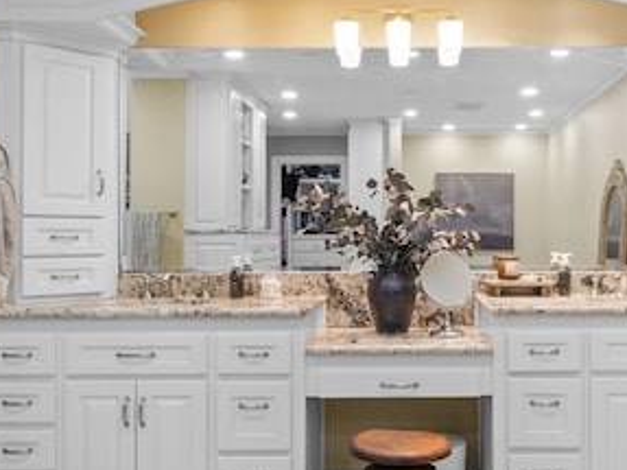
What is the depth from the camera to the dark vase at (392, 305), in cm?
333.6
